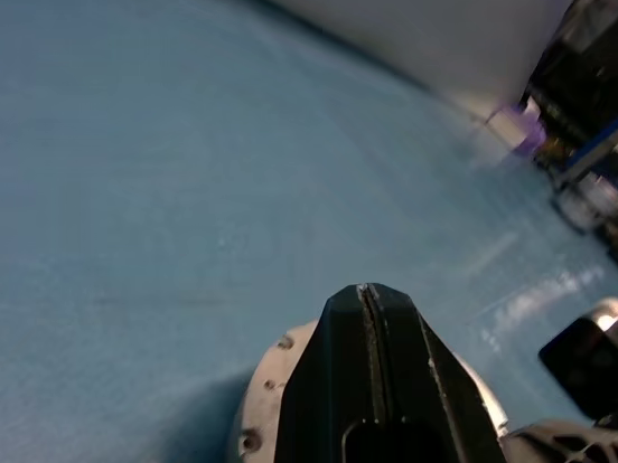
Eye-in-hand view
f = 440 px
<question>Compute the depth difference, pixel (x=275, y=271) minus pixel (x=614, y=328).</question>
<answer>54 mm</answer>
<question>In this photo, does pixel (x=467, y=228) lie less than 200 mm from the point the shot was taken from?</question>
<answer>nope</answer>
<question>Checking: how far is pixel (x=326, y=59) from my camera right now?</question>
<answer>530 mm</answer>
